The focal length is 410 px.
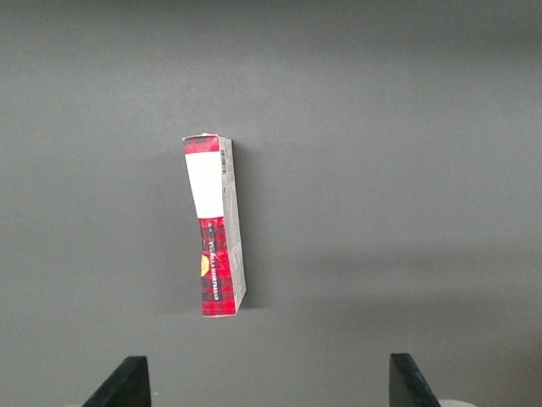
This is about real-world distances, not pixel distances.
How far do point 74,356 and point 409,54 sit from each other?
595mm

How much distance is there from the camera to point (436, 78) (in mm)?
497

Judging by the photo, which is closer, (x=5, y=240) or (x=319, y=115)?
(x=319, y=115)

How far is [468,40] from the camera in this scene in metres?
0.490

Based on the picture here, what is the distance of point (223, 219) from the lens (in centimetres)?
46.1

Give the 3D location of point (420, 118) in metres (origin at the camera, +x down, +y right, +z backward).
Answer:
(-0.105, 0.185, -0.505)

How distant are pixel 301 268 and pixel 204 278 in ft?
0.419

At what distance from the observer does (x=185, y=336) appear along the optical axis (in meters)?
0.562

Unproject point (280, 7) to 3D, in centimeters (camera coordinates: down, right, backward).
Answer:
(-23.1, 1.1, -50.0)

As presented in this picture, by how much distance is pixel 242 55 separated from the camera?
0.510 m

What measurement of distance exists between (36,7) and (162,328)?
425mm

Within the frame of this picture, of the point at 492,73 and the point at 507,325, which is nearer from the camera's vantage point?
the point at 492,73

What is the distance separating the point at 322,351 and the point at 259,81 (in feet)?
1.198

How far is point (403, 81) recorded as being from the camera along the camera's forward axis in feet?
1.644

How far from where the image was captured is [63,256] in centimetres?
55.6

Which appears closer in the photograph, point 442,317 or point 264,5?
point 264,5

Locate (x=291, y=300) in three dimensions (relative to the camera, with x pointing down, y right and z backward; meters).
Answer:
(0.130, 0.028, -0.547)

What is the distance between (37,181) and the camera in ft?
1.785

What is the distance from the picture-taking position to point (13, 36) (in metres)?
0.524

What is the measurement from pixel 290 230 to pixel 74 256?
0.941 feet

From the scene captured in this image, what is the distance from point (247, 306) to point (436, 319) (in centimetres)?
26.0
